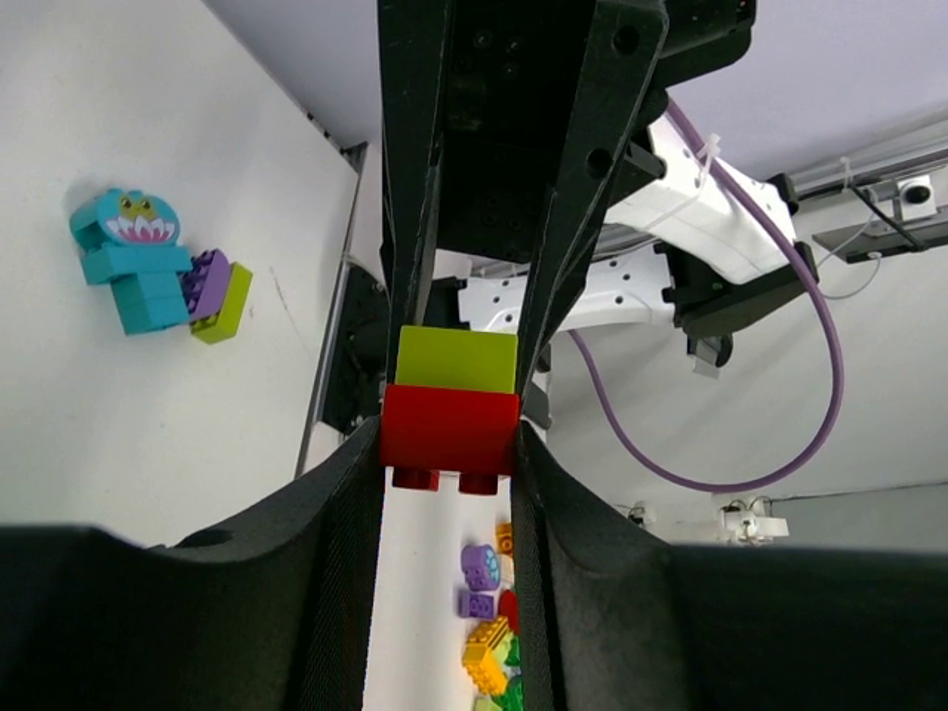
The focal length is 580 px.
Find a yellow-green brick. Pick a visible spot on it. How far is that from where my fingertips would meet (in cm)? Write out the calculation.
Where the fingertips would meet: at (449, 428), depth ≈ 14.9 cm
Yellow-green brick: at (449, 359), depth ≈ 15.4 cm
Forward = object depth - fingertip depth = 15.4 - 14.9 = 0.5 cm
Right of the fingertips ≈ 0.0 cm
Down from the fingertips ≈ -1.8 cm
Total distance = sqrt(forward^2 + right^2 + down^2) = sqrt(0.5^2 + 0.0^2 + (-1.8)^2) = 1.9 cm
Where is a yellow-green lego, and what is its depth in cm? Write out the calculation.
Pixel: (218, 326)
Opposite edges: (205, 341), (251, 272)
Size in the image = sqrt((251 - 205)^2 + (341 - 272)^2) = 83 px
Real size ≈ 6.9 cm
Depth = focal length * real size / size in the image = 580 * 6.9 / 83 = 48.2 cm
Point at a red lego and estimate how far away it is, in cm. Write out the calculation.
Pixel: (436, 428)
Opposite edges: (382, 426), (514, 437)
Size in the image = sqrt((514 - 382)^2 + (437 - 426)^2) = 132 px
Real size ≈ 3.0 cm
Depth = focal length * real size / size in the image = 580 * 3.0 / 132 = 13.2 cm
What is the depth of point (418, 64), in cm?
16.5
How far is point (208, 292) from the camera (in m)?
0.45
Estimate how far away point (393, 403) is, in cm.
13.5
